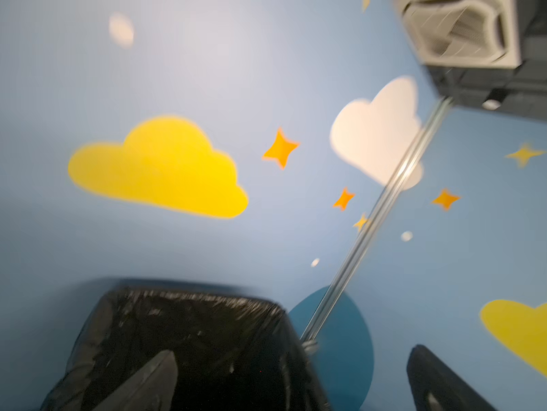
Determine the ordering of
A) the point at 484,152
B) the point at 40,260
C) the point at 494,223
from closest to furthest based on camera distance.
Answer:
1. the point at 40,260
2. the point at 494,223
3. the point at 484,152

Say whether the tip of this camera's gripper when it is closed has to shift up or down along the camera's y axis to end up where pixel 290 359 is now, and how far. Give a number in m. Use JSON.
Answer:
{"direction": "down", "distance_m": 0.176}

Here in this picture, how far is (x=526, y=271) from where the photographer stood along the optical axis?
450 mm

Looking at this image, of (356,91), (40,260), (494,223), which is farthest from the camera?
(494,223)

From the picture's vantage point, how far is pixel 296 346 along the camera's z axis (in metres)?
0.36

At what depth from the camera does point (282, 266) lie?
56.6 centimetres

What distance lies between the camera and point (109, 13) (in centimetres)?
24.4

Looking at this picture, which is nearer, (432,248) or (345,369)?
(432,248)

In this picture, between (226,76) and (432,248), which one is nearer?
(226,76)

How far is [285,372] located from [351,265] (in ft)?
1.48

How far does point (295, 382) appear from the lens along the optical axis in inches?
13.10

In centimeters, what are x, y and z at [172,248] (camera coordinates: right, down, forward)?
(-16.5, 6.7, 38.5)

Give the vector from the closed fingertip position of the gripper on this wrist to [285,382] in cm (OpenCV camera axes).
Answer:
(1.4, 20.6, 25.9)

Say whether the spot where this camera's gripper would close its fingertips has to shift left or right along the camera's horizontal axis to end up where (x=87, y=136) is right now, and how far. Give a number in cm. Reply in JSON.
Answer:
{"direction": "left", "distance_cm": 20.8}

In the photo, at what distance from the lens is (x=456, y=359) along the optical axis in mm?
504

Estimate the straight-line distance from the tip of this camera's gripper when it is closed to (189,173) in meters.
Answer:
0.31

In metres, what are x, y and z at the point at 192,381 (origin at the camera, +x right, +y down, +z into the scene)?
(-0.146, 0.298, 0.403)

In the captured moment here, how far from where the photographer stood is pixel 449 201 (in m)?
0.58

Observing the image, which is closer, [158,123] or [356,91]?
[158,123]

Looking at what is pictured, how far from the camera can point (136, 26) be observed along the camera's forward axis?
0.845 feet

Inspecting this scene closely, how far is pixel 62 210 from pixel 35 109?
103 mm

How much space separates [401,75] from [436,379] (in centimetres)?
57.6

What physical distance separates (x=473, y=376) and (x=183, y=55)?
2.641 ft

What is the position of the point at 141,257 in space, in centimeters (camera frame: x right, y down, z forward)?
(-20.1, 7.5, 36.4)

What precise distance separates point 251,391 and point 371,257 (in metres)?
0.49

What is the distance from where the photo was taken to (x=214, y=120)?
0.34 meters

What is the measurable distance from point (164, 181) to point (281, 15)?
0.852 ft
